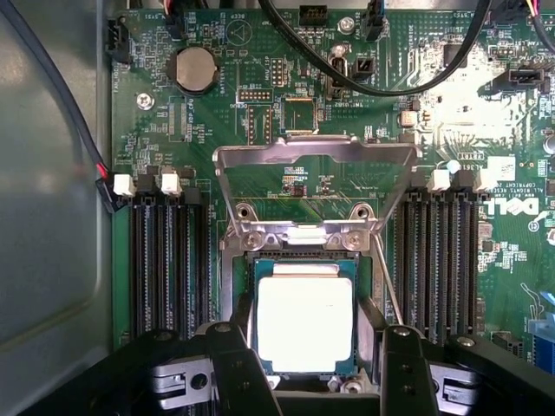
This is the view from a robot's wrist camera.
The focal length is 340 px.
In this image, which is closer: the spot at <230, 339> or the cpu @ <303, 323>? spot at <230, 339>
Could you work out the distance between the cpu @ <303, 323> and the spot at <230, 339>? [millimetres] No need to be exact. 52
I want to know how far the spot at <416, 254> is from the spot at <272, 174>. [millimetres] No need to be exact. 78
Estimate the distance between the camera and the spot at <366, 247>. [millimetres] No need to be exact. 158
So how far away from us is the spot at <537, 142> in this picture? [millimetres] No need to be exact. 163
Along the optical axis, what's the offset from the spot at <26, 338> to the spot at <416, 254>? [millimetres] No need to be exact. 49
If I'm looking through this camera, how far away is the spot at <483, 237>? [millimetres] No need to be exact. 164
